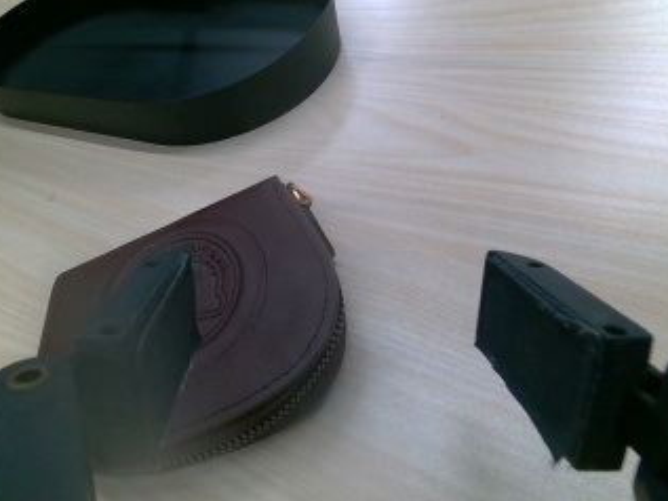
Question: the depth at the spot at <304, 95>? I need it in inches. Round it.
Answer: About 10 inches.

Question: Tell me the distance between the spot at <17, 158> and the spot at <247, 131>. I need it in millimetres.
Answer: Looks like 157 millimetres.

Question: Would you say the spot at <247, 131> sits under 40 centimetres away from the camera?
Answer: Yes.

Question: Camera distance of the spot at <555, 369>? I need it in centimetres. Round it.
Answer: About 8 centimetres.

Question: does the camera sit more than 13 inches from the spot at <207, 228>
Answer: No.

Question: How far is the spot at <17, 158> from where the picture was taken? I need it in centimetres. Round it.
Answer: Maybe 27 centimetres.

